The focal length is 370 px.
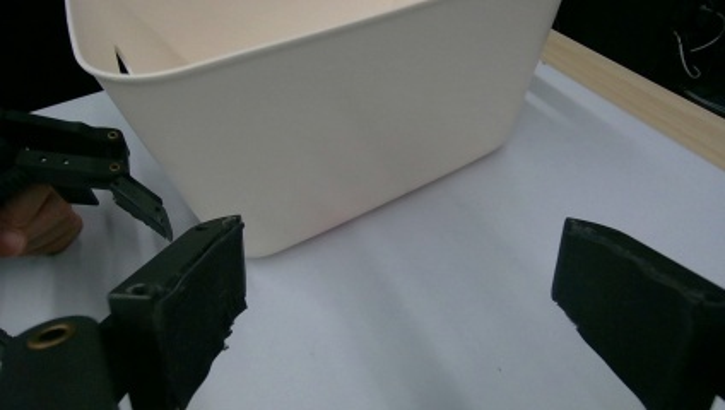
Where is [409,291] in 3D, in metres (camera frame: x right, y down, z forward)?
(0.030, 0.055, 0.236)

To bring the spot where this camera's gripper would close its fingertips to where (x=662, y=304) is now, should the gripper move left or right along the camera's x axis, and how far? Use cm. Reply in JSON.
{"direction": "right", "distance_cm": 4.3}

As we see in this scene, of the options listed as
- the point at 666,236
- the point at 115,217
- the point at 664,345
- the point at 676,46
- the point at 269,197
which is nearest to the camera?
the point at 664,345

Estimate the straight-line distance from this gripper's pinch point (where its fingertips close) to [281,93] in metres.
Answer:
0.084

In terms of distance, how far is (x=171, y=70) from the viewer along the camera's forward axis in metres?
0.134

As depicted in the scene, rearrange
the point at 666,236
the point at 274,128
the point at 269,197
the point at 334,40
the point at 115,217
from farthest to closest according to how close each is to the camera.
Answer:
the point at 115,217 > the point at 666,236 > the point at 269,197 > the point at 274,128 > the point at 334,40

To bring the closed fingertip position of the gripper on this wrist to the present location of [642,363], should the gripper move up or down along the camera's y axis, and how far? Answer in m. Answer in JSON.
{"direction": "down", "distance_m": 0.023}

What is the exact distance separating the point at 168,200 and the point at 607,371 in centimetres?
31.4

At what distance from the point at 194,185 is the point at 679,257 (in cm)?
29.8

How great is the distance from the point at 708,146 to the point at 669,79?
4.120ft

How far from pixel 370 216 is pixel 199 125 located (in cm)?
14.5

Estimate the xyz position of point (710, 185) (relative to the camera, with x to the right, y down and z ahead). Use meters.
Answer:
(0.257, -0.014, 0.273)

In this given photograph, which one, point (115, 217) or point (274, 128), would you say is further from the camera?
point (115, 217)

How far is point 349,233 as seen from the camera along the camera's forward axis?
0.870 ft

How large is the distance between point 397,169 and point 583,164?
0.526 feet

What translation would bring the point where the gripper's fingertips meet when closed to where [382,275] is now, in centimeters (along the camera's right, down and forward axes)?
(0.4, 4.0, 13.1)

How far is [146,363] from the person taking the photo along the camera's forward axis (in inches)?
2.37

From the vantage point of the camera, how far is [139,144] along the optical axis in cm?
33.2

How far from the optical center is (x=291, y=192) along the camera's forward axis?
0.693 ft

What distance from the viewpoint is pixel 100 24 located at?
0.685 ft

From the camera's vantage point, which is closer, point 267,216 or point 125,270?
point 267,216

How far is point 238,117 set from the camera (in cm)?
16.0

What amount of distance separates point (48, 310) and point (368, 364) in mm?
211

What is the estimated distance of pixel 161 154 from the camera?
6.61 inches

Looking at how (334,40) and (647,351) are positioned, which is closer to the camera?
(647,351)

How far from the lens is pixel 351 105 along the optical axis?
0.183 meters

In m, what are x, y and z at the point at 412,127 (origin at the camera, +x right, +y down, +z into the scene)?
(0.030, -0.046, 0.219)
